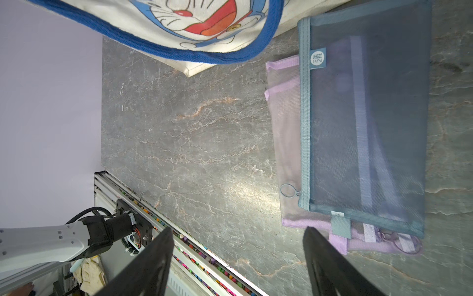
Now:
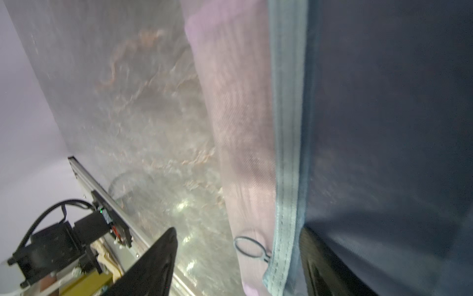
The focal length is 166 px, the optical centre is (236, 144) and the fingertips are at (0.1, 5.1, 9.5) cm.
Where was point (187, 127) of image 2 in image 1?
[241, 136]
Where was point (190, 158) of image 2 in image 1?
[239, 152]
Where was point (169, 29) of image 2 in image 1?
[242, 98]
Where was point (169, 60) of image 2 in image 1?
[238, 109]
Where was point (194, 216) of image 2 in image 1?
[232, 188]
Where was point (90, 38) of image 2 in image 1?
[187, 94]
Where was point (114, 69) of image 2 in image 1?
[200, 109]
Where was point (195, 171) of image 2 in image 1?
[240, 159]
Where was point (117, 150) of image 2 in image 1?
[177, 155]
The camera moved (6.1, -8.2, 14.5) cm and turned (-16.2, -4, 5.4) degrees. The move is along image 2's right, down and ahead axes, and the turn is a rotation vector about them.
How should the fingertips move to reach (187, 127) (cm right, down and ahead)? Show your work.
Same point in image 1: (241, 136)
Lens distortion: small
With the camera's turn undone = (241, 136) rotated by (16.2, 4, -5.4) degrees = (250, 86)
Disparity in x = 250 - 187 = 63 px
Pixels from centre = 250 - 236 = 14 px
Depth = (focal length * move right - pixels from centre * move ahead) / disparity = (166 * 6.1 - 14 * 14.5) / 63 = (1012.6 - 203) / 63 = 809.6 / 63 = 12.9 cm
Right of the camera = (x - centre x) * depth / focal length = (187 - 236) * 12.9 / 166 = -3.8 cm
Down from the camera = (y - centre y) * depth / focal length = (127 - 144) * 12.9 / 166 = -1.3 cm
Offset = (right, down, depth) - fingertips = (-3.8, -1.3, 12.9) - (0.1, 5.1, 9.5) = (-3.9, -6.4, 3.4) cm
Would the fingertips close on that exact spot? no
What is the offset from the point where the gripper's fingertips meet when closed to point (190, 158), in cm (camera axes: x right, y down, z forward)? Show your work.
Same point in image 1: (239, 152)
Lens distortion: small
With the camera's turn undone = (239, 152) rotated by (16.2, 4, -5.4) degrees = (249, 103)
Disparity in x = 249 - 190 = 59 px
Pixels from centre = 249 - 236 = 13 px
Depth = (focal length * move right - pixels from centre * move ahead) / disparity = (166 * 6.1 - 13 * 14.5) / 59 = (1012.6 - 188.5) / 59 = 824.1 / 59 = 14.0 cm
Right of the camera = (x - centre x) * depth / focal length = (190 - 236) * 14.0 / 166 = -3.9 cm
Down from the camera = (y - centre y) * depth / focal length = (158 - 144) * 14.0 / 166 = 1.2 cm
Offset = (right, down, depth) - fingertips = (-3.9, 1.2, 14.0) - (0.1, 5.1, 9.5) = (-4.0, -3.9, 4.5) cm
Would the fingertips close on that exact spot? no
